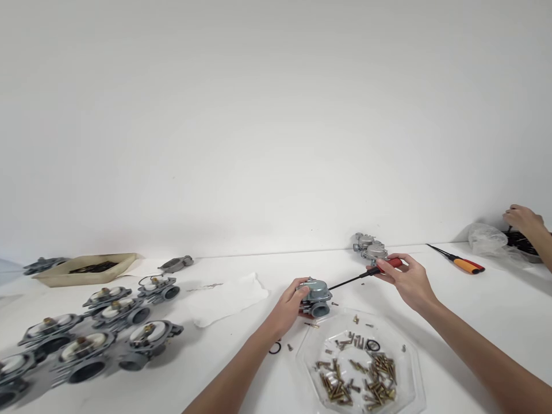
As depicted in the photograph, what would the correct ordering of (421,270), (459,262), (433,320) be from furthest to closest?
(459,262) → (421,270) → (433,320)

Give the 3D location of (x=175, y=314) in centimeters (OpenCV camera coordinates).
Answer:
(-21.5, 31.6, 45.9)

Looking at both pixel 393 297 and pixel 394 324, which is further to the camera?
pixel 393 297

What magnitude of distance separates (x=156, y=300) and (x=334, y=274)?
0.443 meters

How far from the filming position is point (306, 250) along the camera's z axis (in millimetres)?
700

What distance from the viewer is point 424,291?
277mm

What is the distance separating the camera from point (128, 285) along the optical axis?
0.626 m

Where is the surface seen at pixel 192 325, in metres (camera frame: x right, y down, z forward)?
(-0.165, 0.323, 0.420)

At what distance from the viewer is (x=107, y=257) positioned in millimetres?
781

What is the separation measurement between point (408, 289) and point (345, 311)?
0.160m

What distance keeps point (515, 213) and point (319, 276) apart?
70.2cm

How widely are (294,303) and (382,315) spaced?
0.211 meters

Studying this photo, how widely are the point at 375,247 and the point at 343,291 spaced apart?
0.619 feet

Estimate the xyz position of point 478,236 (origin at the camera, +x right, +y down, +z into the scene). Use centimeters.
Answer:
(74.5, 14.7, 53.9)

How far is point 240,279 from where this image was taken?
1.842 feet

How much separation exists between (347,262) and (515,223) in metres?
0.581

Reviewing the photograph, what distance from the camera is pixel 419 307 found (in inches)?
10.96

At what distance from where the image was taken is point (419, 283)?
29.0 cm

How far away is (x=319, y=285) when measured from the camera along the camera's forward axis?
38.0 centimetres

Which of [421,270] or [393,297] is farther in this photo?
[393,297]

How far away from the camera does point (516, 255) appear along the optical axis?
45.5cm

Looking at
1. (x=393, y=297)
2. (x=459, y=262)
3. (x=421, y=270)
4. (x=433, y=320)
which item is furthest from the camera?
(x=459, y=262)
